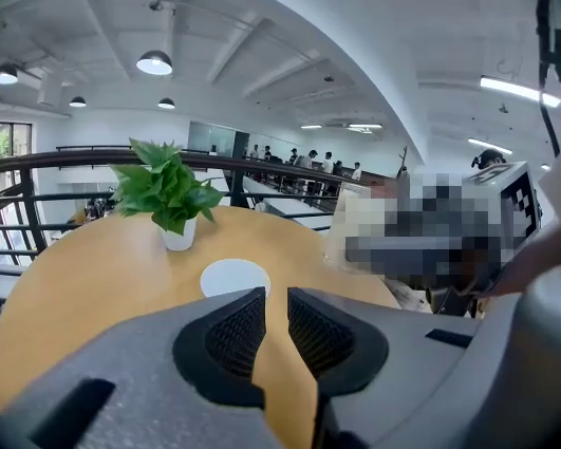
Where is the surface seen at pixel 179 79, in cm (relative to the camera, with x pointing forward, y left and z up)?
(334.3, 323.7, 457.4)

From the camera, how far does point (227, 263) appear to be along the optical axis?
38.4cm

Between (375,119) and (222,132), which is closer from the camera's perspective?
(375,119)

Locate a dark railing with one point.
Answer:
(1, 169)

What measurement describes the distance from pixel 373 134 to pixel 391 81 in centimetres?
395.2

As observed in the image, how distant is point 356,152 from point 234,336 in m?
6.431

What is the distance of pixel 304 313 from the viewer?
0.090m

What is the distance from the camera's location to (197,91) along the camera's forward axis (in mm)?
3889

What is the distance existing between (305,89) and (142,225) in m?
5.286

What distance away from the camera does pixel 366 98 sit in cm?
330.2

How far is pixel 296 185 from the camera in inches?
171.79

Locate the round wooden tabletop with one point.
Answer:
(76, 292)

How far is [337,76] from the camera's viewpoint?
278.1 centimetres

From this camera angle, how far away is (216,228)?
1.817 ft

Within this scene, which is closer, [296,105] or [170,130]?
[170,130]

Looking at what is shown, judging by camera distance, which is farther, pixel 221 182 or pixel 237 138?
pixel 237 138

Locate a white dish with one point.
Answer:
(235, 279)

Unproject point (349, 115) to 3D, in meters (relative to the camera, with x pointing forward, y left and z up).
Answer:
(4.542, -2.409, 3.702)

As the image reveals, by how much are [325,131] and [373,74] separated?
16.370ft

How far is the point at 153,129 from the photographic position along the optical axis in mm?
3755

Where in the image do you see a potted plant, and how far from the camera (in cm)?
[168, 197], 27.8 cm
